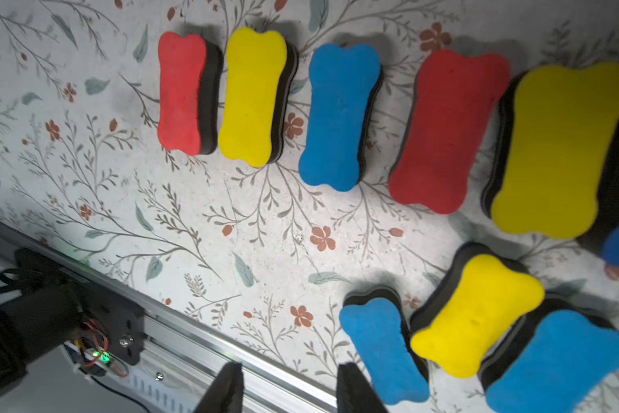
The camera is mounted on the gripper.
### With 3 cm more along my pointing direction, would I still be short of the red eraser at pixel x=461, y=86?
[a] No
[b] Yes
[b] Yes

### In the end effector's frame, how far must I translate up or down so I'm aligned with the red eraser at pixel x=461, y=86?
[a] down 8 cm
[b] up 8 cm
[b] up 8 cm

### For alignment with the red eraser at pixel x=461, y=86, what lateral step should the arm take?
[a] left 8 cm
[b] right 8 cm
[b] right 8 cm

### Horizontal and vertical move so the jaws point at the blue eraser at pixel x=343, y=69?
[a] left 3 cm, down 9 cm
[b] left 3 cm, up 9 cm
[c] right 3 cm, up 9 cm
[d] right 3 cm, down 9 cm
[c] right 3 cm, up 9 cm

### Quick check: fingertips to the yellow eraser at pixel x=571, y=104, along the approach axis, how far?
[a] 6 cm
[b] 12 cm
[a] 6 cm

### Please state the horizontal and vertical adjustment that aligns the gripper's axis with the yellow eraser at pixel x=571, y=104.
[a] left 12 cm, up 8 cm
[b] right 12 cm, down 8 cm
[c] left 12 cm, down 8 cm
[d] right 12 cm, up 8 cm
[d] right 12 cm, up 8 cm

